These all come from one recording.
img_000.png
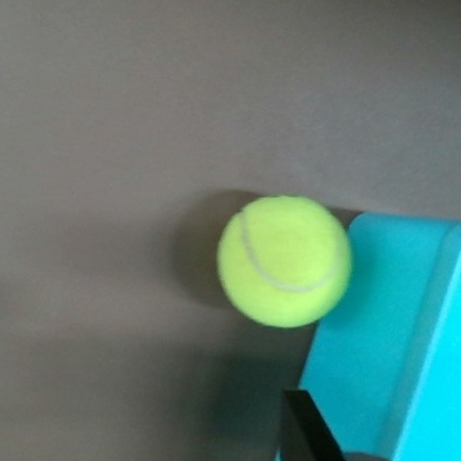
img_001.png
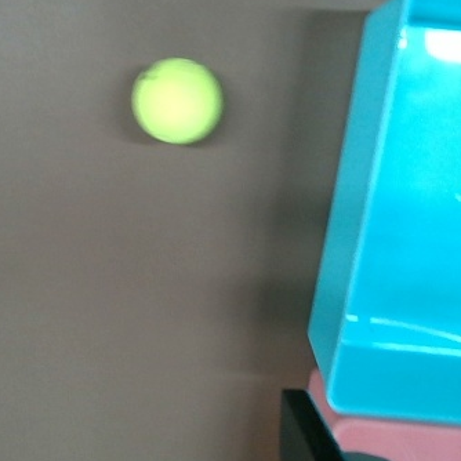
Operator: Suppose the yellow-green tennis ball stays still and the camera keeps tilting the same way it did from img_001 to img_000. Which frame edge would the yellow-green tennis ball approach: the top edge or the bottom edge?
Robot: The bottom edge.
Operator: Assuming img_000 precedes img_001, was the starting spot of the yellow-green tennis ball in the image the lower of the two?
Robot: Yes.
